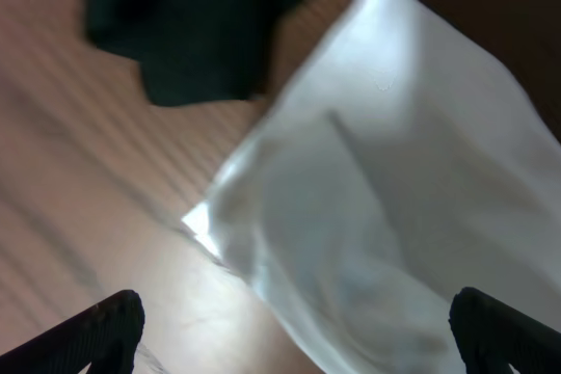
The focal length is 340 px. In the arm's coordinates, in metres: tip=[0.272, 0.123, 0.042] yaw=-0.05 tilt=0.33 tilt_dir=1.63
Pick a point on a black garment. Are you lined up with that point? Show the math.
Black garment: at (197, 41)
Where the gripper would land: (301, 248)
Error right in the image ≈ -0.034 m
Error up in the image ≈ 0.079 m
Image right, in the arm's axes = (cos(yaw), sin(yaw)) = (cos(-0.05), sin(-0.05)) = (0.999, -0.050)
Image up, in the arm's axes = (-sin(yaw), cos(yaw)) = (0.050, 0.999)
Move = error right × image right + error up × image up = -0.034 × (0.999, -0.050) + 0.079 × (0.050, 0.999) = (-0.030, 0.081) m
New position = tip + move = (0.272, 0.123) + (-0.030, 0.081) = (0.242, 0.204) m
Length of the move = √((-0.030)² + 0.081²) = 0.086 m
Lined up (within 0.02 m)? 0.086 ≥ 0.02, so no
